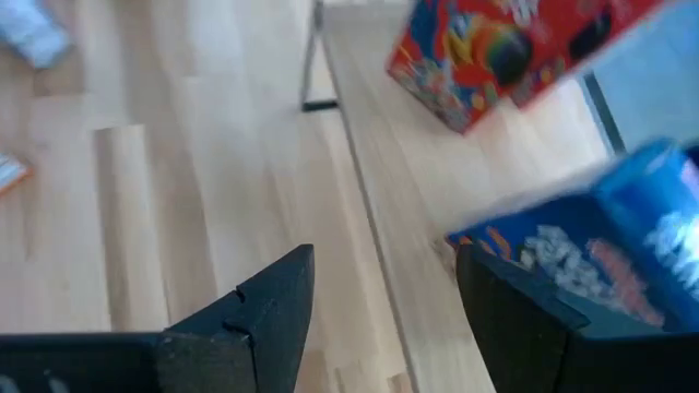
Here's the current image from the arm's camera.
[request] Find the distance between the surface at column 383, row 360 and the camera. (Unit: cm) Roughly is fine.
[reply] About 34 cm.
[request] distance from camera to the surface at column 125, row 318, in cm? Roughly is fine.
[reply] About 30 cm.
[request] Is the separation between the surface at column 295, row 342 and the camera under 4 cm?
[reply] no
[request] Quick one: depth of the surface at column 413, row 26, in cm? Roughly is fine.
[reply] The camera is 20 cm from the surface at column 413, row 26.
[request] Next: depth of the surface at column 372, row 51 minus depth of the surface at column 608, row 38. (Unit: cm) Roughly is fine.
[reply] Roughly 6 cm.
[request] Compute the depth of the surface at column 402, row 251 in camera coordinates. (Unit: cm) Roughly is fine.
[reply] Around 22 cm.
